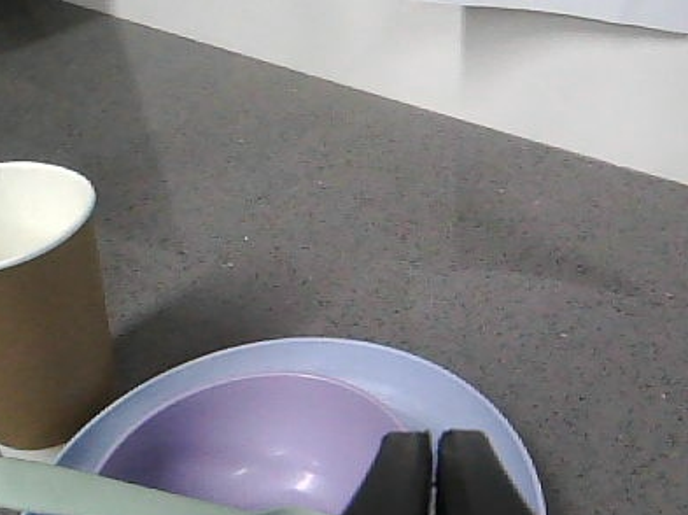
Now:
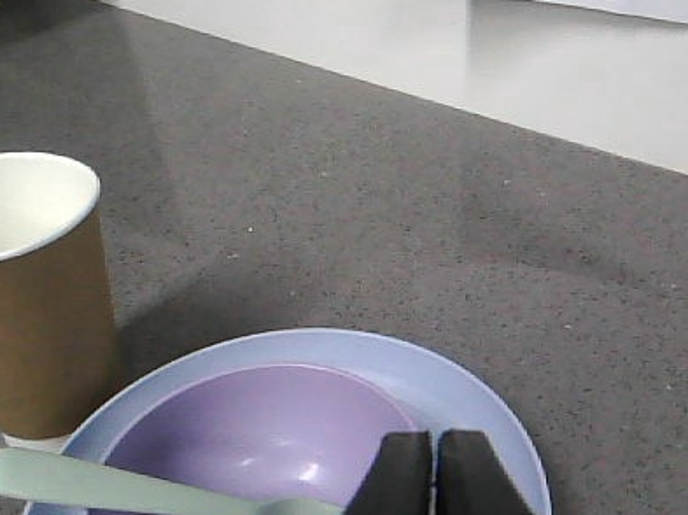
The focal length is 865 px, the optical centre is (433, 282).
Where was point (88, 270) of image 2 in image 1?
[83, 280]
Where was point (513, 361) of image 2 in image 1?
[509, 370]
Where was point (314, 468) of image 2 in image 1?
[309, 478]
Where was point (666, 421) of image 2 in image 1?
[661, 429]
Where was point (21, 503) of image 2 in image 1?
[16, 514]
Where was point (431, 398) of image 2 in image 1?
[426, 407]
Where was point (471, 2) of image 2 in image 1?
[466, 11]
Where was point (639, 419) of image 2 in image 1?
[634, 428]
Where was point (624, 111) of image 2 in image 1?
[618, 119]
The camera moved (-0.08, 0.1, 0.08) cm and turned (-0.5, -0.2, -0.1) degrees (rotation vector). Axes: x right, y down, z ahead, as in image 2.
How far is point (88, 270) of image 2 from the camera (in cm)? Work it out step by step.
Match in image 1: (83, 280)
Lens distortion: small
Corrected for the turn = (83, 280) rotated by (0.5, 0.2, 0.1) degrees = (86, 272)
Disparity in x = 86 - 88 = -2 px, too small to triangulate
Depth ≈ 39.3 cm
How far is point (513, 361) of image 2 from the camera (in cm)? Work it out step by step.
Match in image 1: (509, 370)
Lens distortion: small
Corrected for the turn = (509, 370) rotated by (0.5, 0.2, 0.1) degrees = (512, 363)
Disparity in y = 363 - 361 = 2 px, too small to triangulate
Depth ≈ 49.7 cm
